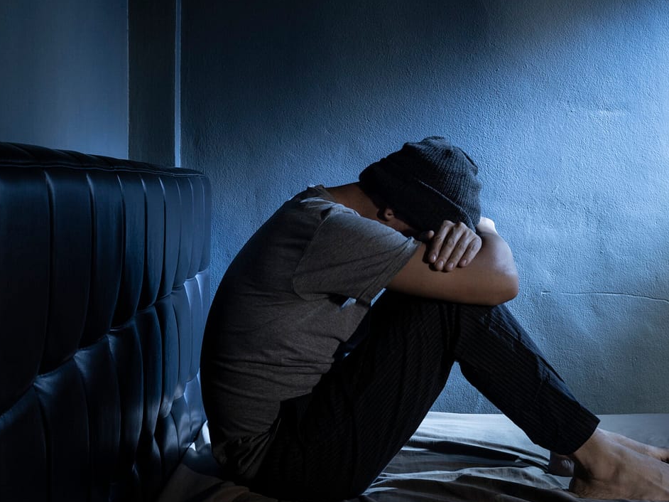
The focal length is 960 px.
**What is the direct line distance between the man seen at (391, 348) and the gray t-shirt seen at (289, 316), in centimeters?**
18

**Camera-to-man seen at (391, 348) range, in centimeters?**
163

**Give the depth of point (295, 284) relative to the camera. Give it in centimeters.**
160

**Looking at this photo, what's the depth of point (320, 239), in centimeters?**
159

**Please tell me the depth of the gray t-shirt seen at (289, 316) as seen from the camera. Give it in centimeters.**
162

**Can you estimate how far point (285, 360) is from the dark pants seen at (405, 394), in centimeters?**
21

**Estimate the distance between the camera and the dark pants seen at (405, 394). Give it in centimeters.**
162

